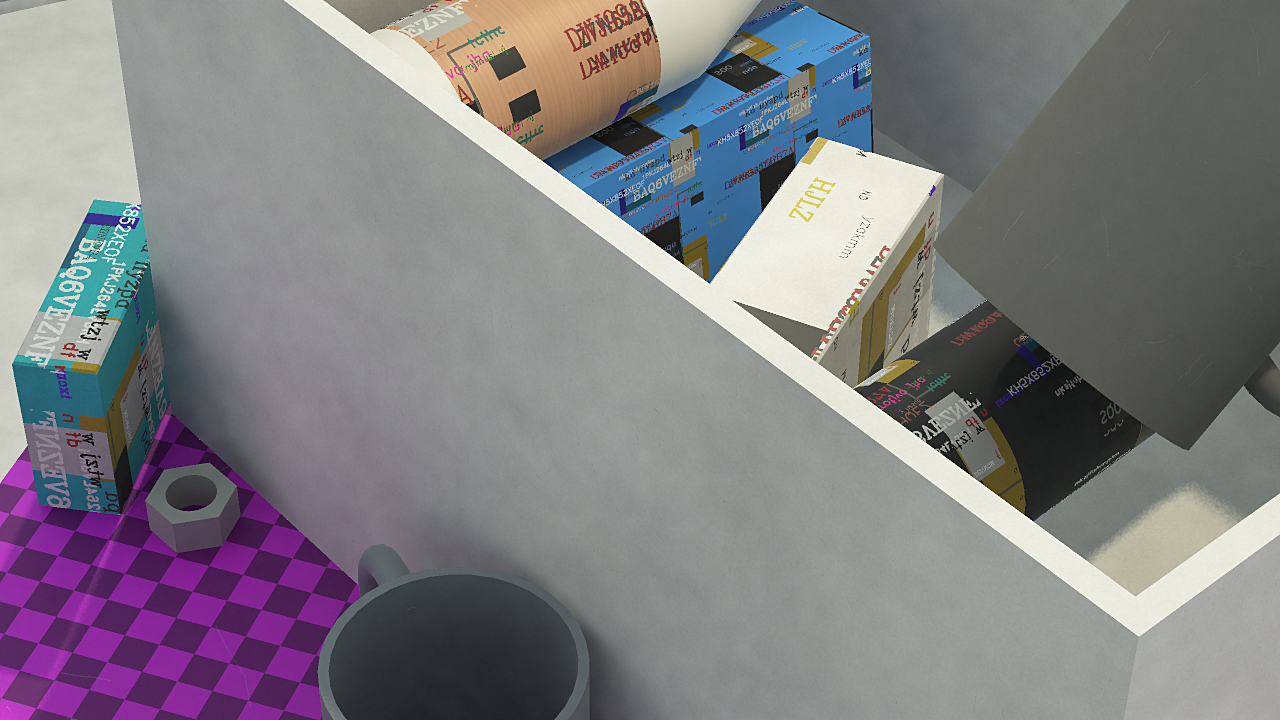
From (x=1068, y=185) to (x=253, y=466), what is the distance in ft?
1.072

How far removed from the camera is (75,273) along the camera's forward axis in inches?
35.86

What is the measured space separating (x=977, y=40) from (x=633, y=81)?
0.544 ft

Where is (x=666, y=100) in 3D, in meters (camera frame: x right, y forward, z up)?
(0.009, 0.934, 0.086)

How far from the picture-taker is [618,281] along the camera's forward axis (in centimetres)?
68.5

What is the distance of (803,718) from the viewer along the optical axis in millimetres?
711

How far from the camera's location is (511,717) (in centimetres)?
83.1

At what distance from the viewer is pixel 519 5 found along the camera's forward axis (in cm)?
87.3

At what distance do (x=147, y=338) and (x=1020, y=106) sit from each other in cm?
31.9

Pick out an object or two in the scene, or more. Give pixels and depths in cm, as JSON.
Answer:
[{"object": "box", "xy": [94, 367], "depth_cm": 87.7}, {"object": "mug", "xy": [452, 648], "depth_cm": 81.4}]

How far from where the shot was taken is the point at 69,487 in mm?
913

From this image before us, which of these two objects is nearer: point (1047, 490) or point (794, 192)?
point (1047, 490)

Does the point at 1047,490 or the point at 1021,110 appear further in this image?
the point at 1021,110

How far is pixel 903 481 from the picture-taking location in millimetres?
627

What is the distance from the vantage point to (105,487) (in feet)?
2.985

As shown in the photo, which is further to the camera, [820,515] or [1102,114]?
[1102,114]

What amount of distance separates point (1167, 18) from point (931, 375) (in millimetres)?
126

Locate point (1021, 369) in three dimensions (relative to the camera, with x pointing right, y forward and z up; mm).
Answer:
(106, 779, -3)
